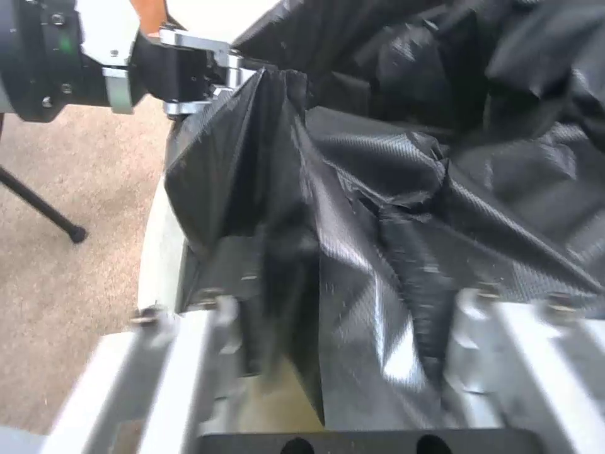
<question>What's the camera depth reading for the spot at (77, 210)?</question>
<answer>33.1in.</answer>
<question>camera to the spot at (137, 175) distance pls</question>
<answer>35.7in.</answer>
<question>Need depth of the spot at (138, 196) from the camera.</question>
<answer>33.9in.</answer>
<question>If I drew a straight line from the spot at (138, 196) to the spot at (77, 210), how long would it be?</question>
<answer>6.5in.</answer>
